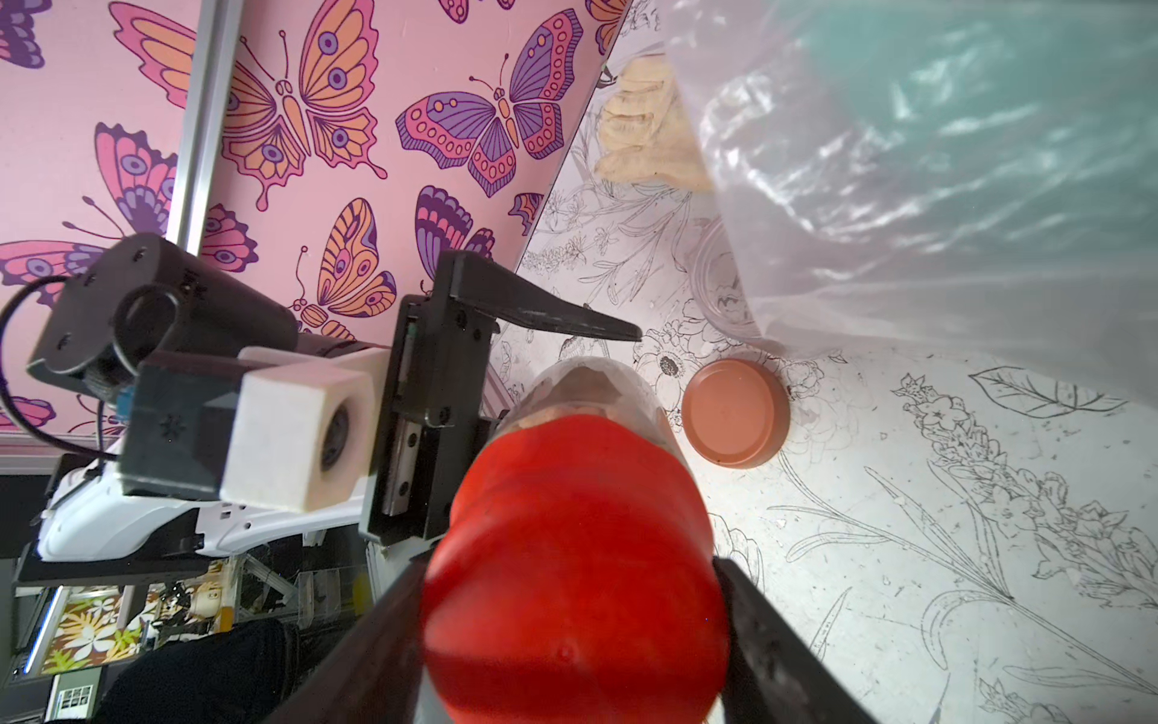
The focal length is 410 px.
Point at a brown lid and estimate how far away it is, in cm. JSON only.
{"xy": [733, 396], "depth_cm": 32.4}
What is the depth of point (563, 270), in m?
0.55
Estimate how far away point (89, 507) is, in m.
0.27
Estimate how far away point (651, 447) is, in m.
0.10
